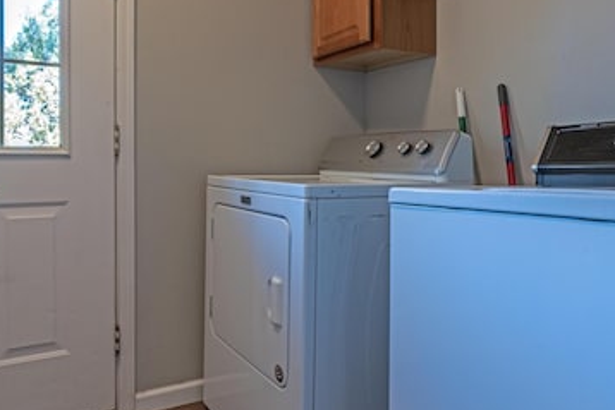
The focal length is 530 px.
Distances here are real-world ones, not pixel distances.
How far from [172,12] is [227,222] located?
890mm

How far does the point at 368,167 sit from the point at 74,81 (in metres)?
1.17

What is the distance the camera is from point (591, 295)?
2.67ft

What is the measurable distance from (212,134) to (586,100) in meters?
1.38

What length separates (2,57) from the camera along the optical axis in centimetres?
178

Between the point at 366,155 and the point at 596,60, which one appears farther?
the point at 366,155

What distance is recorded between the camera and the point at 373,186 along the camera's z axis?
1.55 m

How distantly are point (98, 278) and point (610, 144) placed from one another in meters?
1.76

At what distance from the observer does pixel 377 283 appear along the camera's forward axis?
1586 mm

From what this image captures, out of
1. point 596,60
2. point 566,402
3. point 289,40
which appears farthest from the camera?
point 289,40

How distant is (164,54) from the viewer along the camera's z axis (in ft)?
6.73

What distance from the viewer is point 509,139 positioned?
1.85m

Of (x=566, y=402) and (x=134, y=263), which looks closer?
(x=566, y=402)

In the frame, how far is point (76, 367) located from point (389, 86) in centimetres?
175

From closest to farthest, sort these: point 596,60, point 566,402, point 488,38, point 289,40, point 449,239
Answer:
point 566,402 < point 449,239 < point 596,60 < point 488,38 < point 289,40

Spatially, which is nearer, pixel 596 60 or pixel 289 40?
pixel 596 60

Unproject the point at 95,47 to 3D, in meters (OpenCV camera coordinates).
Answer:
(-0.80, -0.60, 1.92)

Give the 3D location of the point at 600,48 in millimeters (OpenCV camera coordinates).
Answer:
(887, -478, 1596)

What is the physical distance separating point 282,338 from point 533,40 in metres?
1.29

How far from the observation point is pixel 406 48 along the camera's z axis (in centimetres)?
208

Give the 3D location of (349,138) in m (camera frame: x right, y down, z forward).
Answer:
(0.18, -0.30, 2.33)

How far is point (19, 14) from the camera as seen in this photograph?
1.80 metres

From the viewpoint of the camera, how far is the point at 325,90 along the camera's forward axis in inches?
96.3
